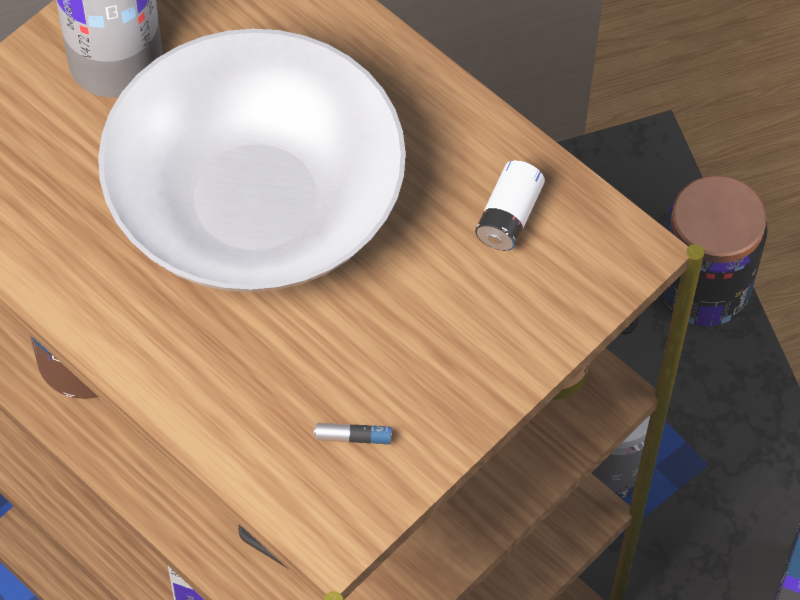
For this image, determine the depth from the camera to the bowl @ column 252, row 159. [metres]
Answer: About 1.55 meters
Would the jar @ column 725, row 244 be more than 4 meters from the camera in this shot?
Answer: No
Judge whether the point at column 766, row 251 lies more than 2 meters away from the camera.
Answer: Yes
